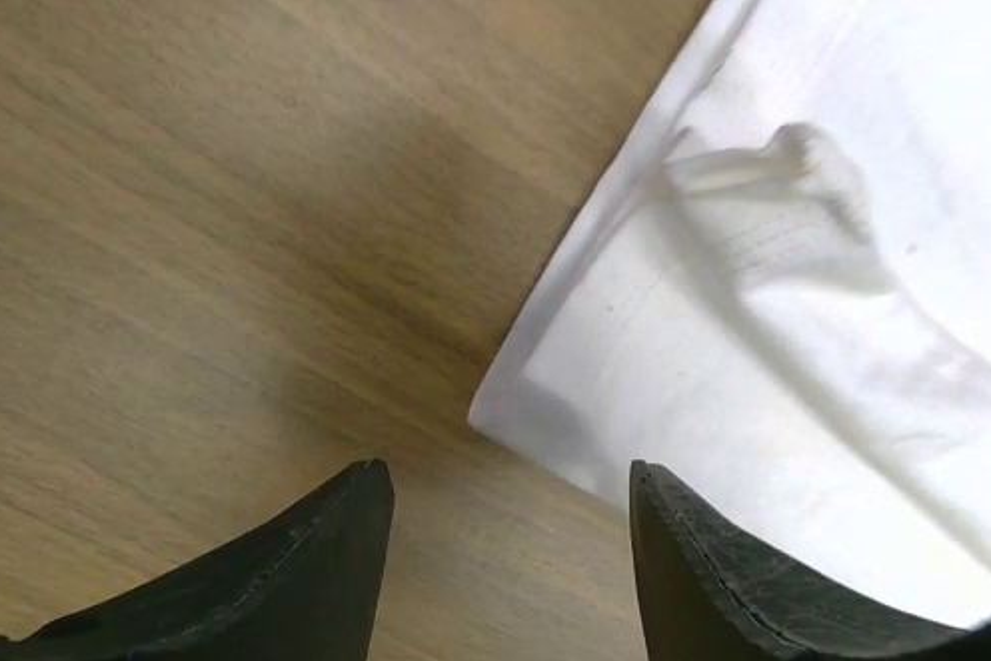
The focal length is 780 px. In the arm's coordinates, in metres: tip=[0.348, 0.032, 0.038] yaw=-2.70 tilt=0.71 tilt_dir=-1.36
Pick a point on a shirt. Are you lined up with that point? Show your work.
Shirt: at (854, 302)
Spot straight below the gripper: (491, 443)
Gap right in the image: about 0.082 m
Gap up in the image: about 0.030 m
Image right, in the arm's axes = (cos(yaw), sin(yaw)) = (cos(-2.70), sin(-2.70)) = (-0.904, -0.427)
Image up, in the arm's axes = (-sin(yaw), cos(yaw)) = (0.427, -0.904)
Move = gap right * image right + gap up * image up = 0.082 * (-0.904, -0.427) + 0.030 * (0.427, -0.904) = (-0.061, -0.062) m
New position = tip + move = (0.348, 0.032) + (-0.061, -0.062) = (0.287, -0.030) m
Length of the move = sqrt((-0.061)^2 + (-0.062)^2) = 0.087 m
Lined up (within 0.02 m)? 0.087 >= 0.02, so no
